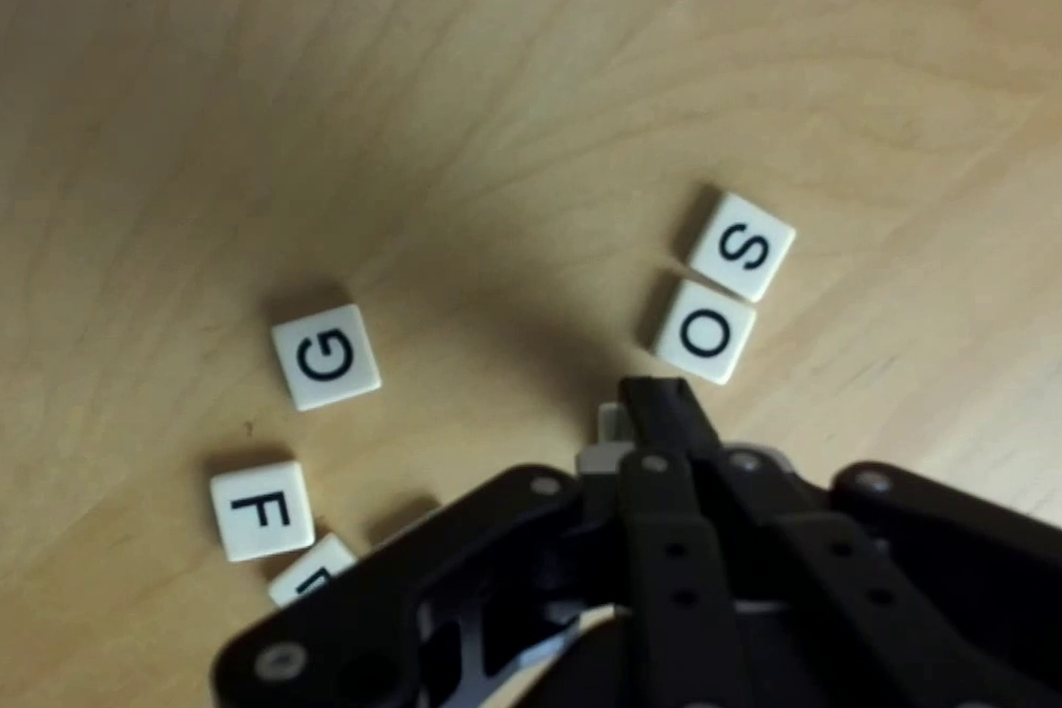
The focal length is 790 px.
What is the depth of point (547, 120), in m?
0.168
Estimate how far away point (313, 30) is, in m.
0.161
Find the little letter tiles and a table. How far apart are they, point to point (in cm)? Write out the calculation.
Little letter tiles: pixel (327, 360), depth ≈ 16.4 cm
Table: pixel (427, 104), depth ≈ 16.5 cm
Offset across the image ≈ 5.8 cm
Depth offset = 16.5 - 16.4 = 0.1 cm
Distance = √(offset across the image² + depth offset²) = √(5.8² + 0.1²) = 5.8 cm
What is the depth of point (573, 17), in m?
0.166
